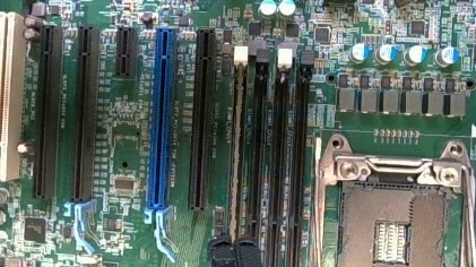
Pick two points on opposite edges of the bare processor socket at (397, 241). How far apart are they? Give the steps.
Actual span ≈ 4.8 cm
Edge pixels: (340, 238), (441, 244)
Apparent span = √((441 − 340)² + (244 − 238)²) = 101 px
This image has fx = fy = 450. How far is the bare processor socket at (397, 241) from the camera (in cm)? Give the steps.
Distance from the camera = focal length × actual span ÷ apparent span = 450 × 4.8 ÷ 101 = 21.4 cm
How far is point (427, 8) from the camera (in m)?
0.217
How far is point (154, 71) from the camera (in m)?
0.222
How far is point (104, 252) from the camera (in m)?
0.233
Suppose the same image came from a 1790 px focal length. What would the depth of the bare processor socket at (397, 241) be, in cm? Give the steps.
Distance from the camera = focal length × actual span ÷ apparent span = 1790 × 4.8 ÷ 101 = 85.1 cm
